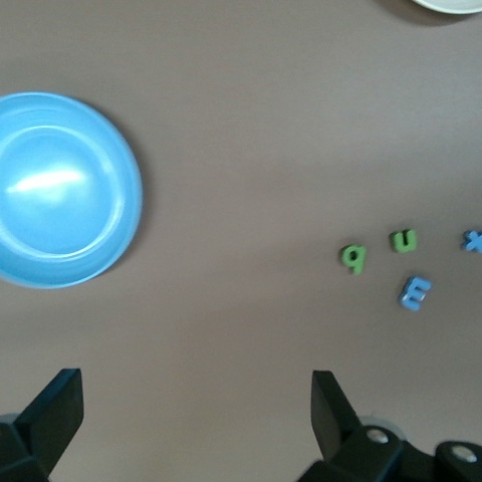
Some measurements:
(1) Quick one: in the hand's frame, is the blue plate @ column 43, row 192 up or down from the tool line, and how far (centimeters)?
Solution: Up by 9.7 centimeters
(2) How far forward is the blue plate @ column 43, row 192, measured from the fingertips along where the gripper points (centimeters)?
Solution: About 26.1 centimeters
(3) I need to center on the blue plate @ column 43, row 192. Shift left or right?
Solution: Left
